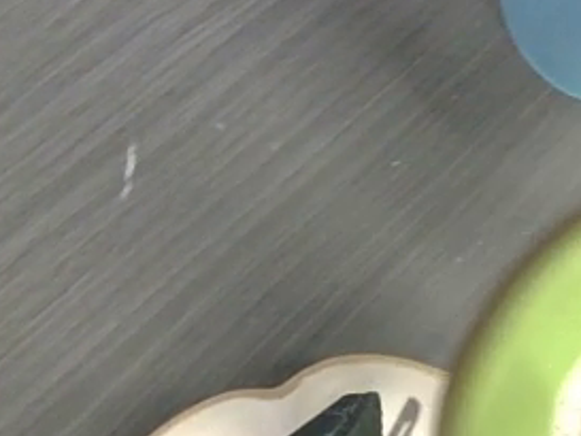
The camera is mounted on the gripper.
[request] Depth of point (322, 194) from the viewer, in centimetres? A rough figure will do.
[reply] 43
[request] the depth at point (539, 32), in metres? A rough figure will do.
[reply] 0.43
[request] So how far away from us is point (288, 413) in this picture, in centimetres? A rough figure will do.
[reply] 37
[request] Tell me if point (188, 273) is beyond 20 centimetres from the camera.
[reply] Yes
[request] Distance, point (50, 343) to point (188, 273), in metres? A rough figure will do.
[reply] 0.06
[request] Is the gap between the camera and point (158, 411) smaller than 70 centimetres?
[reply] Yes
